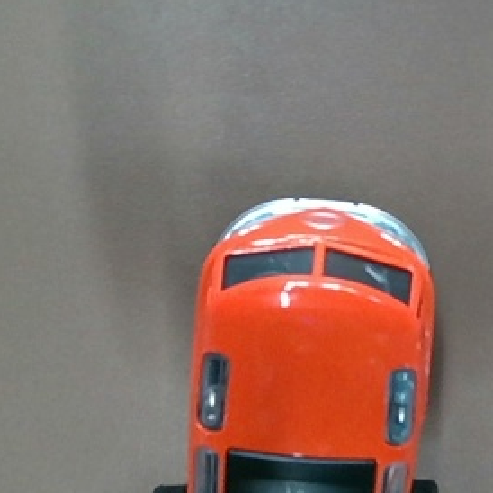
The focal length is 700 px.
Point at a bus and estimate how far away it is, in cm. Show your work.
Pixel: (317, 288)
Edge pixels: (190, 436), (418, 447)
Span in the image = √((418 − 190)² + (447 − 436)²) = 228 px
Real span ≈ 4.2 cm
Depth = focal length × real span / span in the image = 700 × 4.2 / 228 = 12.9 cm
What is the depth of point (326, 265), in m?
0.123
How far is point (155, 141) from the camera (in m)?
0.165
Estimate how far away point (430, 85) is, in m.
0.163
